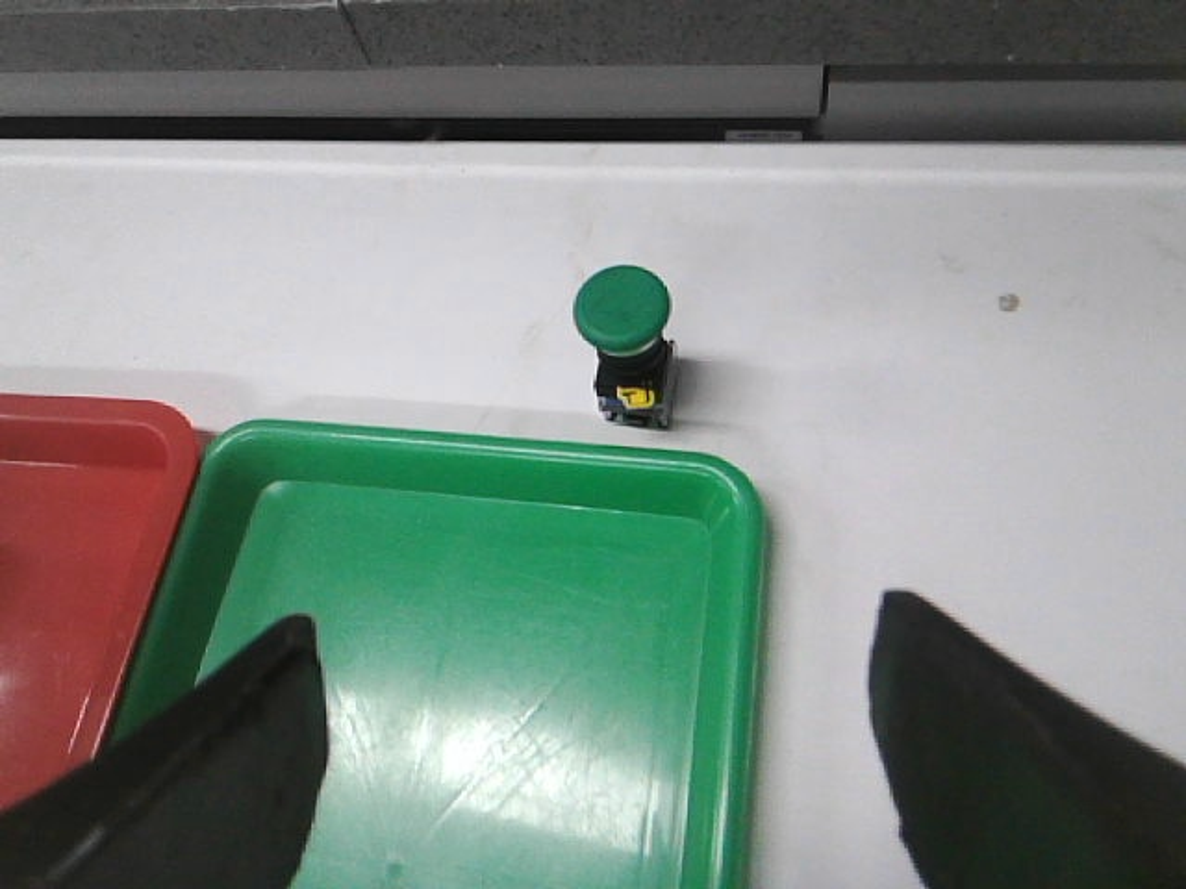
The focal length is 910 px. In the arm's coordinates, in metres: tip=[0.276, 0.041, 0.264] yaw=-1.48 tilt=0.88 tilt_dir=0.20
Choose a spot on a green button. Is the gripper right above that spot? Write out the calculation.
Green button: pixel (629, 345)
Spot straight below the gripper: (703, 844)
Gap right in the image ≈ -0.013 m
Gap up in the image ≈ 0.167 m
Image right, in the arm's axes = (cos(yaw), sin(yaw)) = (cos(-1.48), sin(-1.48)) = (0.091, -0.996)
Image up, in the arm's axes = (-sin(yaw), cos(yaw)) = (0.996, 0.091)
Move = gap right × image right + gap up × image up = -0.013 × (0.091, -0.996) + 0.167 × (0.996, 0.091) = (0.165, 0.028) m
Target = tip + move = (0.276, 0.041) + (0.165, 0.028) = (0.441, 0.069) m
Distance to move = √(0.165² + 0.028²) = 0.167 m
Lined up (within 0.02 m)? 0.167 ≥ 0.02, so no
